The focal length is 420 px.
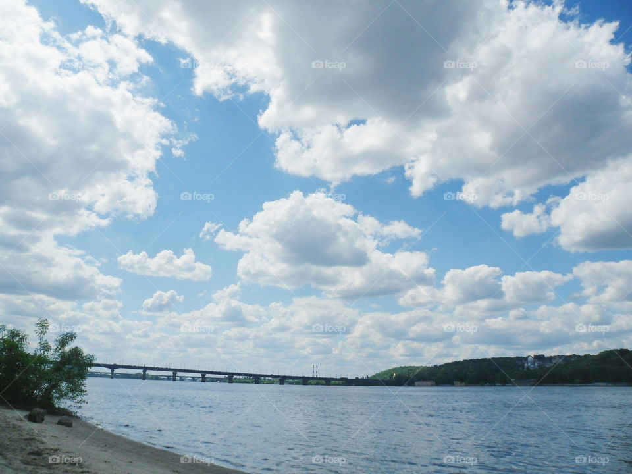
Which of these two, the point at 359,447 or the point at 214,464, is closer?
the point at 214,464

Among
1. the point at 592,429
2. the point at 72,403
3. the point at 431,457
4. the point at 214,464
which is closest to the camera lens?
the point at 214,464

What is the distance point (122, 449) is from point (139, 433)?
15.2m

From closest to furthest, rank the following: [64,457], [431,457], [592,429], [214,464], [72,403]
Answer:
[64,457] < [214,464] < [431,457] < [592,429] < [72,403]

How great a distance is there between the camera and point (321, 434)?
162 feet

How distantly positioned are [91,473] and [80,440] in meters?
14.4

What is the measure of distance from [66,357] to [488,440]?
45.8 meters

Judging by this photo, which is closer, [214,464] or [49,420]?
[214,464]

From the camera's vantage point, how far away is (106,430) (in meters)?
43.3

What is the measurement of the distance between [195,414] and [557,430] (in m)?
55.6

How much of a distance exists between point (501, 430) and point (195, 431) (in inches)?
1572

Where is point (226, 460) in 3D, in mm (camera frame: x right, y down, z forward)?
(-6920, 17338, 32938)

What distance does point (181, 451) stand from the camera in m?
35.9

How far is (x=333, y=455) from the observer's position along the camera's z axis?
120 feet

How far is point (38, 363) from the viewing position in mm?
41062

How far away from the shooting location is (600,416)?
246 ft

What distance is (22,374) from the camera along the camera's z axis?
132ft

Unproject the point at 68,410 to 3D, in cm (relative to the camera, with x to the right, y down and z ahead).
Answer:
(-2735, 1914, 4684)

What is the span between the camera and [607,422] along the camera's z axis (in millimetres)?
65562

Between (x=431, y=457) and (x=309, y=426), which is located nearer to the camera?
(x=431, y=457)

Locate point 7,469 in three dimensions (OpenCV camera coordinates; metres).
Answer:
(-13.06, 9.86, 17.98)

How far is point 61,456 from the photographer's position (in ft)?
71.4

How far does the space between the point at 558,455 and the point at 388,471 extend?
18.8 meters
